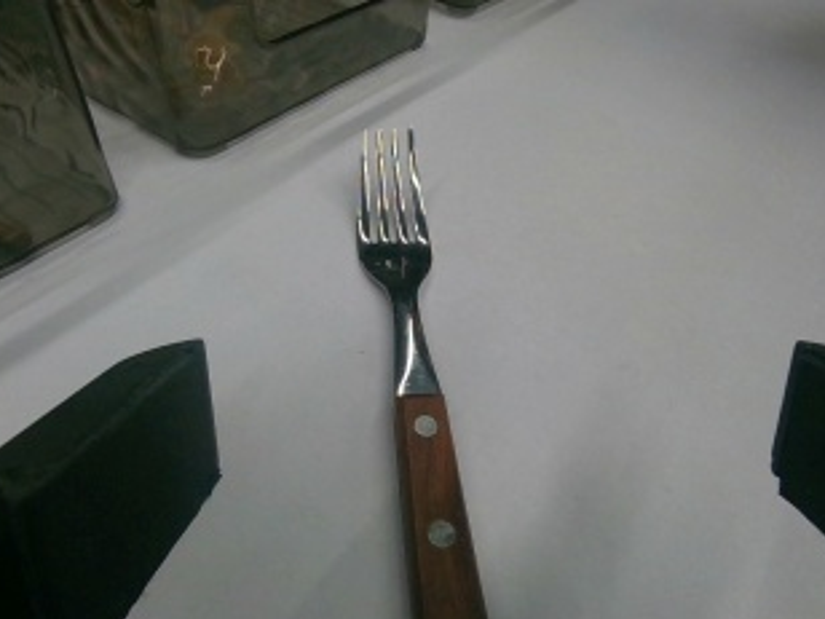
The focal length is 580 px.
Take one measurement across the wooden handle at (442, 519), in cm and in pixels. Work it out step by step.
True span ≈ 1.4 cm
Endpoints: (405, 524), (466, 517)
Span in pixels = √((466 − 405)² + (524 − 517)²) = 61 px
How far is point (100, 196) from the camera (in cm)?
18.4
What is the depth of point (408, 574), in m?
0.128
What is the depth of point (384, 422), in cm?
15.3
